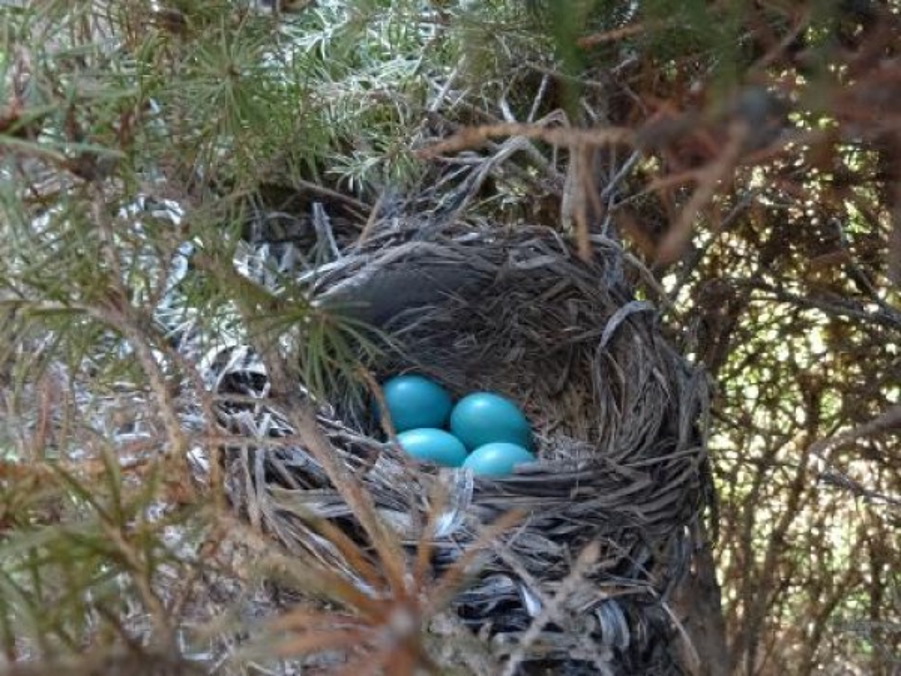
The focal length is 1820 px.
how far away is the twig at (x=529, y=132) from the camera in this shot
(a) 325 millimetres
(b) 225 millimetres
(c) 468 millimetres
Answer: c
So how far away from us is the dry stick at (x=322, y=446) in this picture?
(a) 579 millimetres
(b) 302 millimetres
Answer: a
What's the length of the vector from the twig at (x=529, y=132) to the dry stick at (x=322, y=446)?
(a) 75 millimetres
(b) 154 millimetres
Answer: b
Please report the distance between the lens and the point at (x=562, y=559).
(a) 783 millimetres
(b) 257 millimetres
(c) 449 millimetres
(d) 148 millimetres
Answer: a
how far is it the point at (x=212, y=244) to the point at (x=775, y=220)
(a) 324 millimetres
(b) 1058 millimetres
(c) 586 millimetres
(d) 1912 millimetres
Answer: a
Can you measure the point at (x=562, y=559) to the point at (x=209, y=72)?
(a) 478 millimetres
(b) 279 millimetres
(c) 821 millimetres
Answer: b
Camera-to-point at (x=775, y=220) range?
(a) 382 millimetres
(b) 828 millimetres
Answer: b
